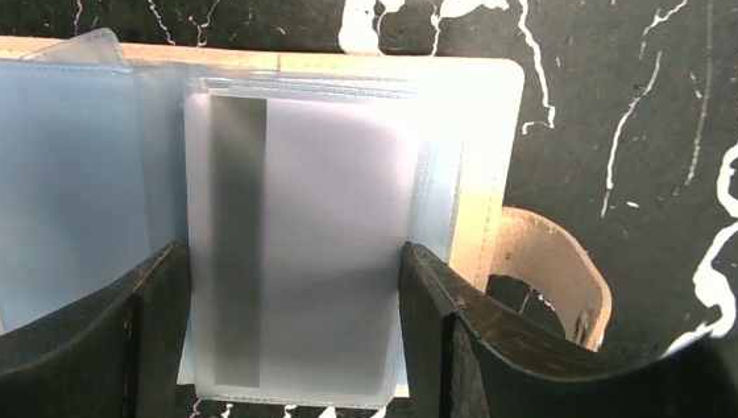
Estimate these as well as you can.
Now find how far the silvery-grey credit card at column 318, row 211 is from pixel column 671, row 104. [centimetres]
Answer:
roughly 11.8 cm
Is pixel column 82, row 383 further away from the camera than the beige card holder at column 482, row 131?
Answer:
no
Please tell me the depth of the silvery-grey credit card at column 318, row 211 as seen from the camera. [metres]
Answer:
roughly 0.145 m
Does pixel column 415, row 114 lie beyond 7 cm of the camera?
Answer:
yes
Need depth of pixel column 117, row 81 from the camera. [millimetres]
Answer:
roughly 142 mm
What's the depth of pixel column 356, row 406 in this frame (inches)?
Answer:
roughly 6.8 in
